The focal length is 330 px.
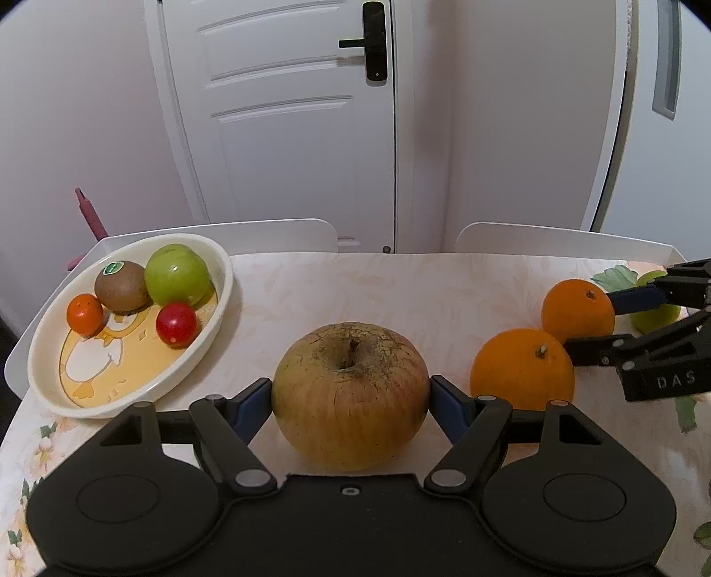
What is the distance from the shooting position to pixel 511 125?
48.6 cm

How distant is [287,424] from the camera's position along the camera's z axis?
124 mm

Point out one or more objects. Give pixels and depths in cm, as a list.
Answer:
- bowl [222, 302]: 20.7 cm
- apple [351, 395]: 11.7 cm

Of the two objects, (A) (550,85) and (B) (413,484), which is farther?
(A) (550,85)

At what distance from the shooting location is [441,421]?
0.395 ft

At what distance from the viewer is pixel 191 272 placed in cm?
22.2

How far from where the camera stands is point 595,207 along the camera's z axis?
0.986ft

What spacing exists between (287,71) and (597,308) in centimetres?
107.3

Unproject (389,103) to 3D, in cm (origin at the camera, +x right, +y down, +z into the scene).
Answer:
(12.0, -65.0, 90.6)

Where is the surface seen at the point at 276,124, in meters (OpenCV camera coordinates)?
(-0.252, -0.619, 0.977)

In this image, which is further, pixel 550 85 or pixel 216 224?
pixel 550 85

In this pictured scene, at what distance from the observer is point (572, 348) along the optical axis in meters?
0.171

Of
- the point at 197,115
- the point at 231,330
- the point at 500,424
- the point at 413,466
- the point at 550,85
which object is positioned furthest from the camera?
the point at 197,115

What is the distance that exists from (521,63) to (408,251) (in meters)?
0.945

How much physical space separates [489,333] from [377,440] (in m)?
0.138

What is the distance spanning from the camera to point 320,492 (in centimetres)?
5.7

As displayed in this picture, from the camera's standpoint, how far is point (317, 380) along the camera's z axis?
0.401 feet

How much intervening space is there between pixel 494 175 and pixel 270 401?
676 mm
